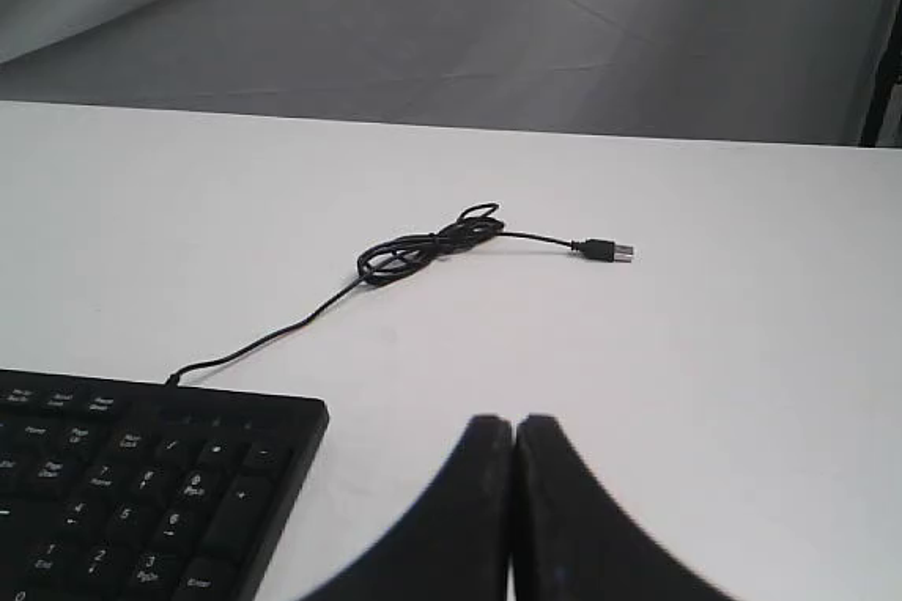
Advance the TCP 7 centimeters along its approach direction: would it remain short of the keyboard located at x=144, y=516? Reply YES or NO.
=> YES
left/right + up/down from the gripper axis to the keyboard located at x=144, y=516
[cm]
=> left 13.4 and down 10.6
